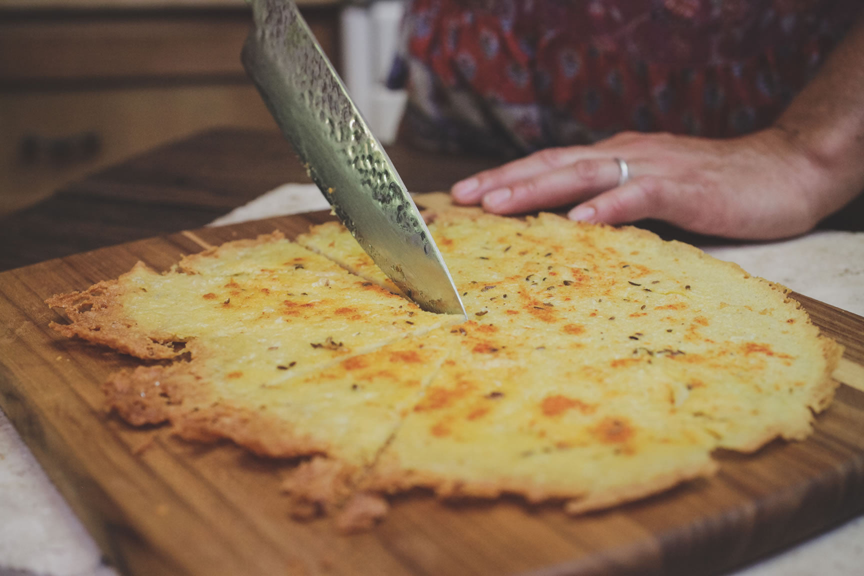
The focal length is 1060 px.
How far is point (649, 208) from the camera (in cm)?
51.1
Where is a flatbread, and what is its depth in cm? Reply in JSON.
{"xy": [484, 384], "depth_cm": 36.2}
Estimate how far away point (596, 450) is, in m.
0.33
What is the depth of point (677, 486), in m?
0.33
